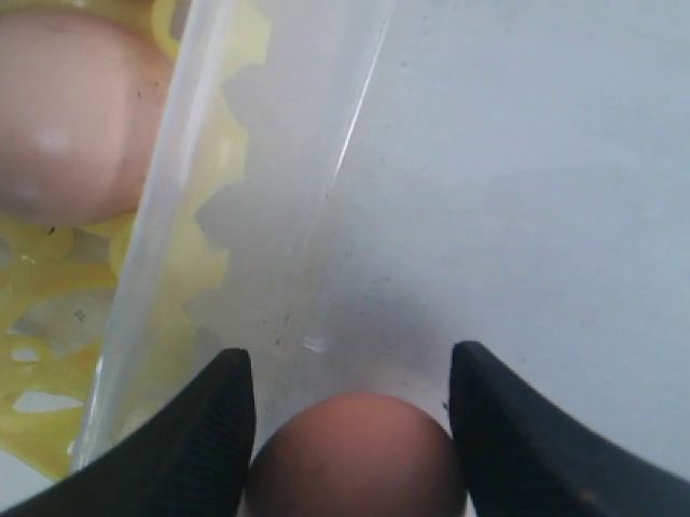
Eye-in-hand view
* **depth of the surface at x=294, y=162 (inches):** 5.7
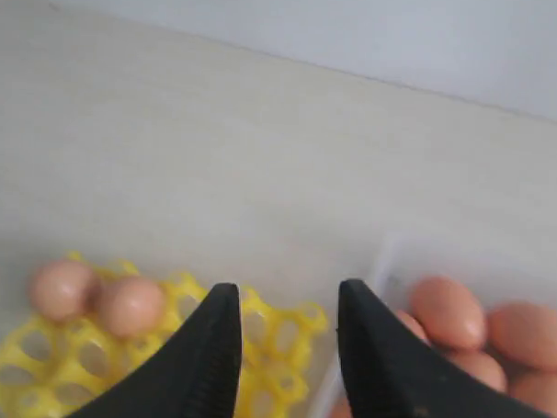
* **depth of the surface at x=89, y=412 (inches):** 2.6
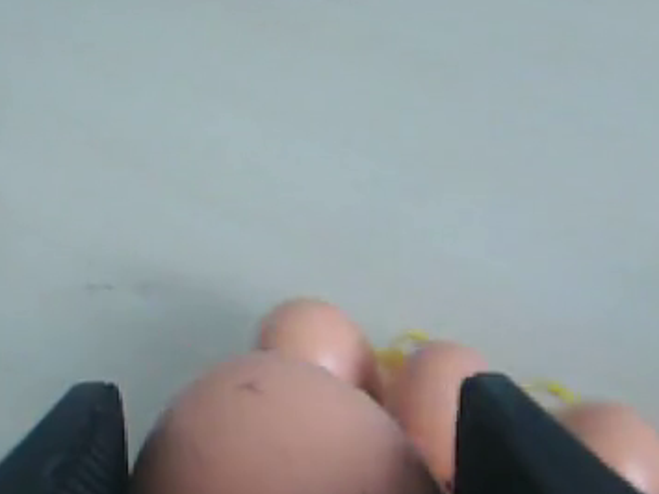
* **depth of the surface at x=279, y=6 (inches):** 22.8
